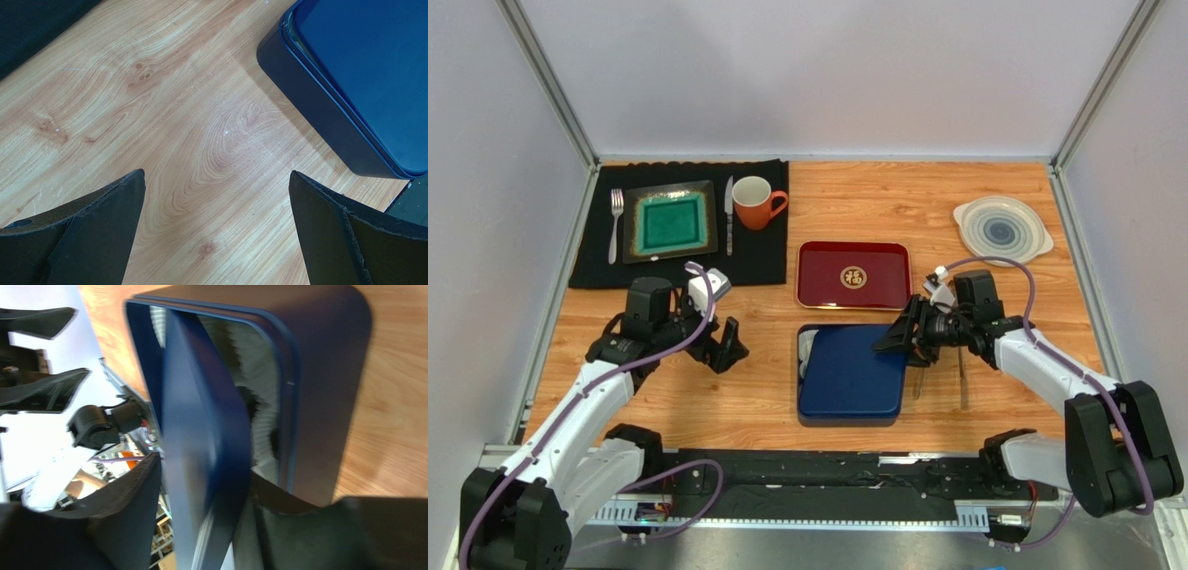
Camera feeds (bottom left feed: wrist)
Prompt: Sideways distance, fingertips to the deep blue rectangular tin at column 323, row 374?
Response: 2.1 inches to the right.

